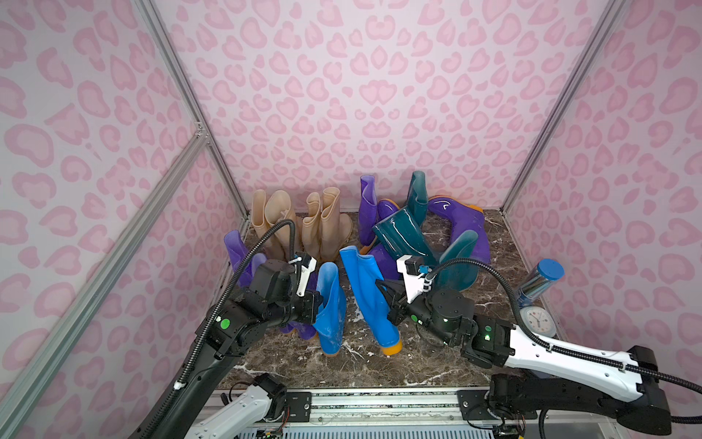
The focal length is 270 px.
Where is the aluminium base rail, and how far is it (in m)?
(418, 414), 0.738 m
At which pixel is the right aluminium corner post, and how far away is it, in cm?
(575, 88), 83.7 cm
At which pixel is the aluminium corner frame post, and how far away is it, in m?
(202, 138), 0.915 m
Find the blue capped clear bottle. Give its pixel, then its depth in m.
(546, 272), 0.789 m
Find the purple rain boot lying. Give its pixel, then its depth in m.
(371, 212), 0.907 m
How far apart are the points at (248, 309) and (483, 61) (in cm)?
93.0
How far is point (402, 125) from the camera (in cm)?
98.2
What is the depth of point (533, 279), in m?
0.83
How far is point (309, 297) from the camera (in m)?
0.57
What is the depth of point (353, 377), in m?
0.80
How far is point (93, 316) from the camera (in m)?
0.54
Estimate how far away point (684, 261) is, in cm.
58.9
